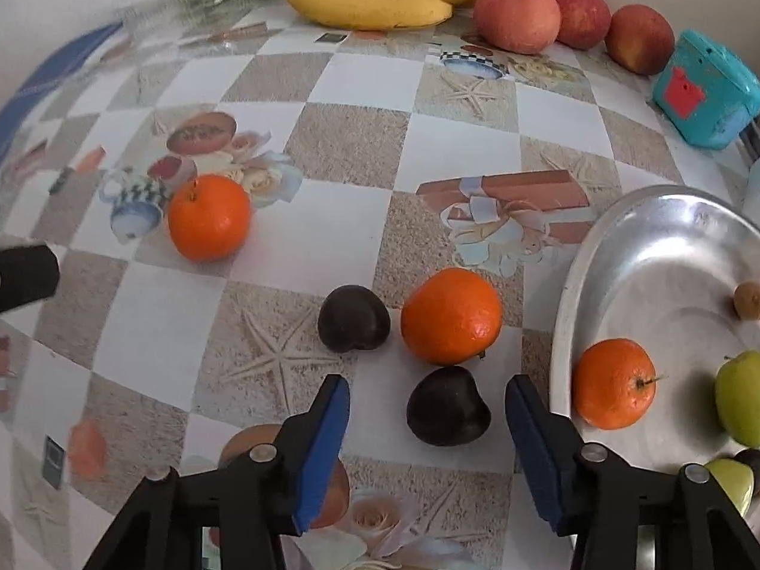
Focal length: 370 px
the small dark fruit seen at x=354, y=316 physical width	26mm
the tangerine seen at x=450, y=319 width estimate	36mm
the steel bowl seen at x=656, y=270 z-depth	171mm
